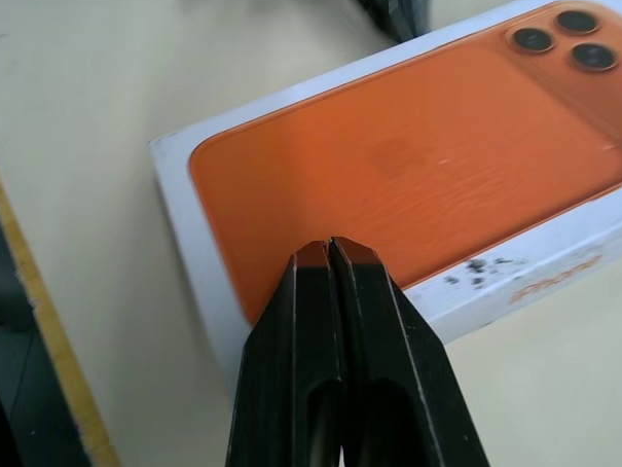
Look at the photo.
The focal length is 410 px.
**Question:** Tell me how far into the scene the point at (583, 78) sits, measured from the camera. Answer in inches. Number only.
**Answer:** 5.1

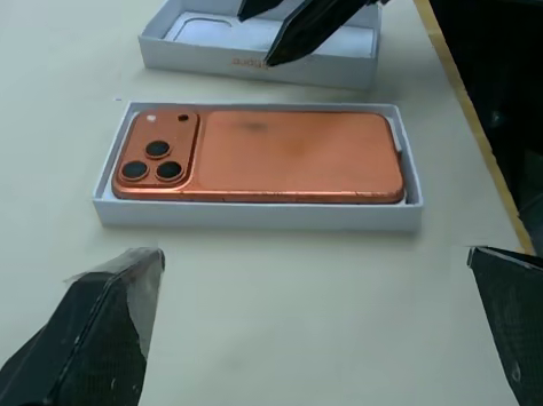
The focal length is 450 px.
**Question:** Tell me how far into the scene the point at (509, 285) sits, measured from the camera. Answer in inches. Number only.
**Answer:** 3.4

